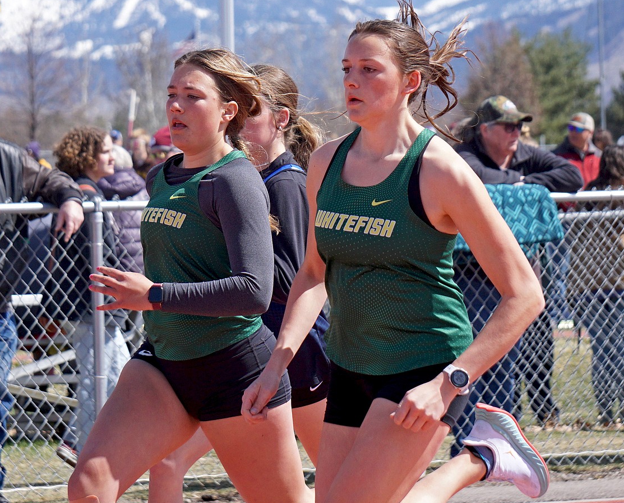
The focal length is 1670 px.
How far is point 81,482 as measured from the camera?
5.49 metres

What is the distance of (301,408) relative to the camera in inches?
274

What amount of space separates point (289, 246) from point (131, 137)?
16.7m

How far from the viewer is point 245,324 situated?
5.99 m

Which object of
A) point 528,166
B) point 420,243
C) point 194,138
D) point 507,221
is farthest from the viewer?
point 528,166

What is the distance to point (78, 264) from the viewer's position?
945cm

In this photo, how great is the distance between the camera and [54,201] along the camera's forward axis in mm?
8893

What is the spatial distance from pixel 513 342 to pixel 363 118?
94 cm

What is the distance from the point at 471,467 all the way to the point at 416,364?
1.13m

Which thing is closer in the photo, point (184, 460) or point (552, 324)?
point (184, 460)

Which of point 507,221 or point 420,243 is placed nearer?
point 420,243

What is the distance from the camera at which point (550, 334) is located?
1106 cm

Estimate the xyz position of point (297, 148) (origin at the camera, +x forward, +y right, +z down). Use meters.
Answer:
(8.03, -0.07, -0.49)

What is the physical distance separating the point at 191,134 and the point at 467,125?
5.60 m

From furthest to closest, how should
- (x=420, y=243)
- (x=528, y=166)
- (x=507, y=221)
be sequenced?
(x=528, y=166)
(x=507, y=221)
(x=420, y=243)

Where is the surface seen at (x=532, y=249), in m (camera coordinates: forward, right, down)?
(10.36, 1.37, -0.01)

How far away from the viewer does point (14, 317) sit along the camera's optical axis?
31.2ft

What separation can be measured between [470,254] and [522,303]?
18.2 feet

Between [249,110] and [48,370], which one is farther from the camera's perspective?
[48,370]

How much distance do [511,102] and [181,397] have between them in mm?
6571

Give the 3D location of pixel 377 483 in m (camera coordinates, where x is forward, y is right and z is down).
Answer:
(4.92, 0.19, 0.68)

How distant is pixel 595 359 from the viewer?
38.2 feet

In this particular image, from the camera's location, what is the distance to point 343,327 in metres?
5.44
